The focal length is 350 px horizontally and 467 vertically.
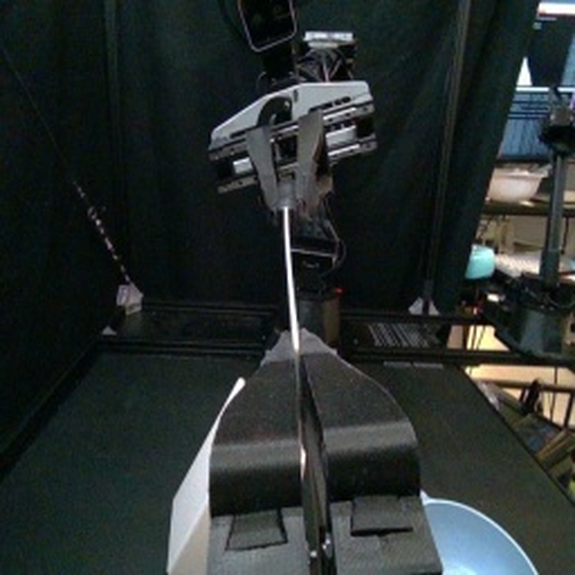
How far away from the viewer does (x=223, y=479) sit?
70mm
